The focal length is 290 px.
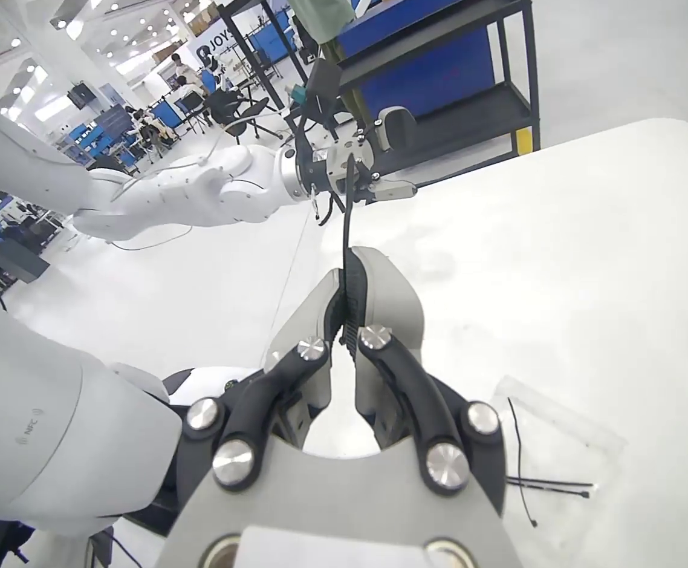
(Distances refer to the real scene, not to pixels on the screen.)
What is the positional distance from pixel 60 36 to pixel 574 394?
6588 mm

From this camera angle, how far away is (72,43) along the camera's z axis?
11.849ft

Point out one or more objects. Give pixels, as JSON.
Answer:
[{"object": "black zip tie", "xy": [344, 227]}]

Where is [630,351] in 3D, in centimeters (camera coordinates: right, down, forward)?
(25.6, 6.0, 25.4)

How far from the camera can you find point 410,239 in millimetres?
460

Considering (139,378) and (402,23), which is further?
(402,23)

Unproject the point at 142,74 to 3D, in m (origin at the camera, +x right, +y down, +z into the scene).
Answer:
(-3.313, -3.449, 4.259)

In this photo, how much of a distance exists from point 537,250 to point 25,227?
5.588 m

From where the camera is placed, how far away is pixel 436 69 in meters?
1.176

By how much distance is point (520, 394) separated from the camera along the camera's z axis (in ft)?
0.900

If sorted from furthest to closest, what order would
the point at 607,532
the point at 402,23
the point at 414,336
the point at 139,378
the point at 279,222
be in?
the point at 279,222 > the point at 402,23 > the point at 139,378 > the point at 607,532 > the point at 414,336

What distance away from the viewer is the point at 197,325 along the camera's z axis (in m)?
1.653

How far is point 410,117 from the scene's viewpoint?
37.6 centimetres

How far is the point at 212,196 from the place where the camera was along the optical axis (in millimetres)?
403

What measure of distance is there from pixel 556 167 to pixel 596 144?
0.069m

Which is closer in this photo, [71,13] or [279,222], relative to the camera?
[279,222]

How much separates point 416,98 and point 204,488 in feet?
5.049

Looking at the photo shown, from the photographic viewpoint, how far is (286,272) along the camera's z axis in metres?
1.631
